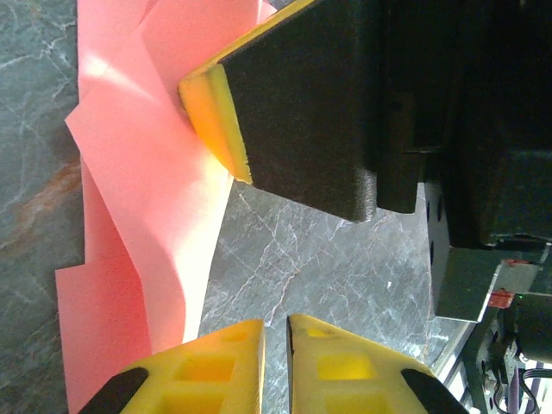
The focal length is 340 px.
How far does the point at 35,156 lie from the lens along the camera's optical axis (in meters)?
0.087

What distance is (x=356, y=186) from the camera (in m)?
0.086

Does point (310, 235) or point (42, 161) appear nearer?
point (42, 161)

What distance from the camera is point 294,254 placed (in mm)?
147

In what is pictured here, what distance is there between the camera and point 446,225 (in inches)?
2.63

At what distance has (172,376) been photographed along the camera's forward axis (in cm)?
6.6

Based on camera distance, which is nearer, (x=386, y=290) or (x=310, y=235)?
(x=310, y=235)

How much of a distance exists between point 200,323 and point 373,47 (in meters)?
0.098

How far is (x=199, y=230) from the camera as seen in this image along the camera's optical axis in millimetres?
116

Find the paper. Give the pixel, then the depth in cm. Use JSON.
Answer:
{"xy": [147, 190], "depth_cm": 10.4}

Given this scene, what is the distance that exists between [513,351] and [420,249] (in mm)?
165

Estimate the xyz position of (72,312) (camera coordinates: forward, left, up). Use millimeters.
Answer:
(91, 54, -28)

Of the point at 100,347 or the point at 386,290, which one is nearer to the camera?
the point at 100,347

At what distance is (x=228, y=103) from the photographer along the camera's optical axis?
0.276ft

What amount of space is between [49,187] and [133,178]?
2.2 cm

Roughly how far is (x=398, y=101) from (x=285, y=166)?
3.2cm

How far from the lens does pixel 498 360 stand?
278 mm

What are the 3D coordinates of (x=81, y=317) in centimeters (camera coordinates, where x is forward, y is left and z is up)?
(9.2, 5.2, -3.0)
